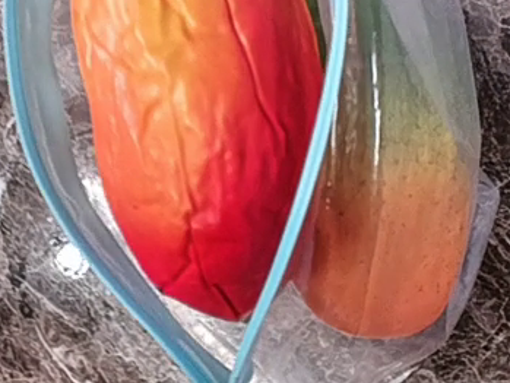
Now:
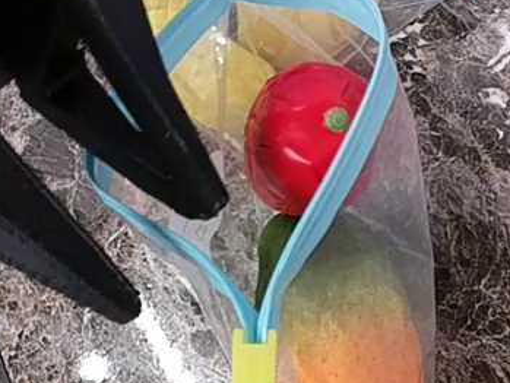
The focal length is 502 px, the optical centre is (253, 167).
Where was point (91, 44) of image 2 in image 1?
moved
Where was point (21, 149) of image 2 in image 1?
out of view
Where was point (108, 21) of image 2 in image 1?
moved
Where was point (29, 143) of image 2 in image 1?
out of view
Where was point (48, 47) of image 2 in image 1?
moved
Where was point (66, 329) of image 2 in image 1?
out of view
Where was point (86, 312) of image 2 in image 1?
out of view
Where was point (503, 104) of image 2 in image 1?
out of view
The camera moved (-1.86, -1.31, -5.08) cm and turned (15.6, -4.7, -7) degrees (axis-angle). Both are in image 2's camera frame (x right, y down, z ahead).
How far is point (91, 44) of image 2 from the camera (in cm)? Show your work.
Same point in image 1: it moved, so can't triangulate
Depth ≈ 10.5 cm
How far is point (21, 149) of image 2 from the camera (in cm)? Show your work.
Same point in image 1: out of view, so can't triangulate
Depth ≈ 35.1 cm
